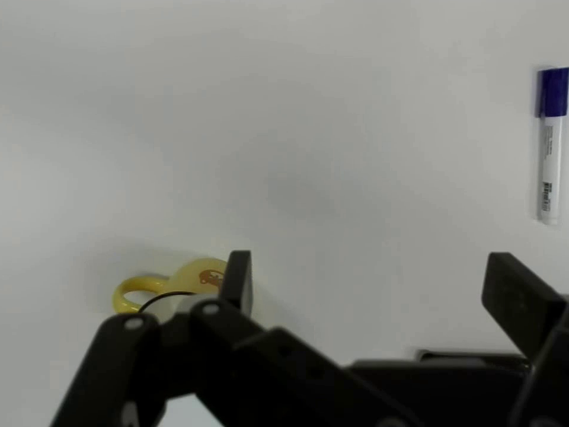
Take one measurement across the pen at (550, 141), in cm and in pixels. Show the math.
Actual size ≈ 13.0 cm
Edges: (546, 223), (555, 68)
Size in the image = √((555 − 546)² + (223 − 68)²) = 155 px
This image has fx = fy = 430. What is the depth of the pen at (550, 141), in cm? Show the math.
Depth = focal length × actual size / size in the image = 430 × 13.0 / 155 = 36.1 cm
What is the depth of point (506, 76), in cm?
35.9
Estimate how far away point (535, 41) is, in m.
0.35
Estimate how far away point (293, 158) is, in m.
0.39
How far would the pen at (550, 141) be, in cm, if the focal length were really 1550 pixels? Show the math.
Depth = focal length × actual size / size in the image = 1550 × 13.0 / 155 = 130.0 cm
